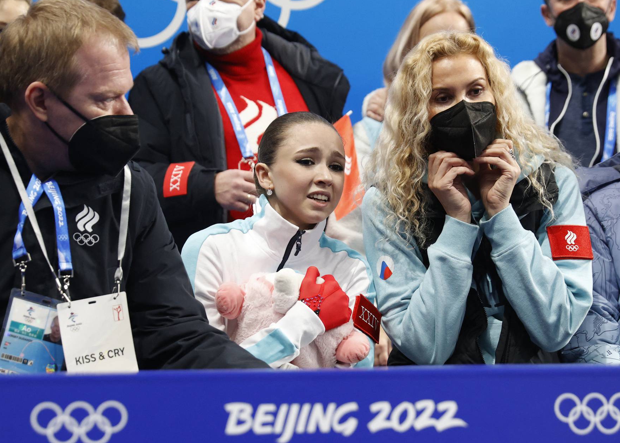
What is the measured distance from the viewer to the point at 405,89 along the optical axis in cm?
490

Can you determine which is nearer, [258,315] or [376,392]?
[376,392]

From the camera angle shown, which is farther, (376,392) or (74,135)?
(74,135)

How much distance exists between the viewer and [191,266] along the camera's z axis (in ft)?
15.4

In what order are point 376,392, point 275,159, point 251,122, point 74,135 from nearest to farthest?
point 376,392
point 74,135
point 275,159
point 251,122

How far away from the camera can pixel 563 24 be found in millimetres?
7126

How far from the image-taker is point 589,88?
710 centimetres

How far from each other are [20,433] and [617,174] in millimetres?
3383

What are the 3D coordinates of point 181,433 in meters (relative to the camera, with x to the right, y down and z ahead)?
(-0.19, 0.31, 2.17)

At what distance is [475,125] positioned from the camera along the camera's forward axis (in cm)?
446

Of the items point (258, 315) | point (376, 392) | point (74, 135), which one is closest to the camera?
point (376, 392)

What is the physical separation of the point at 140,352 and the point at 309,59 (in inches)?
135

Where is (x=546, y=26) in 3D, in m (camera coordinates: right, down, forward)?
(1.35, -1.11, 8.46)

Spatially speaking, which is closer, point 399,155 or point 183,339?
point 183,339

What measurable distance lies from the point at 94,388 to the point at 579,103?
17.1ft

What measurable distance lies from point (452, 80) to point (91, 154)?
1.49 meters

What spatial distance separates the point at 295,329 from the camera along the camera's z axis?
4028mm

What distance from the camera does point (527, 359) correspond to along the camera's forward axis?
4292 mm

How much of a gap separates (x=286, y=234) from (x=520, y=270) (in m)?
0.87

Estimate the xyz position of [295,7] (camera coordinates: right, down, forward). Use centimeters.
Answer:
(-8, -121, 836)

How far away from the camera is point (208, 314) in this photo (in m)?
4.53

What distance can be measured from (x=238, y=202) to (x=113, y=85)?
2.14 meters

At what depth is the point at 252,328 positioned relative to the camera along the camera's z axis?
431 centimetres
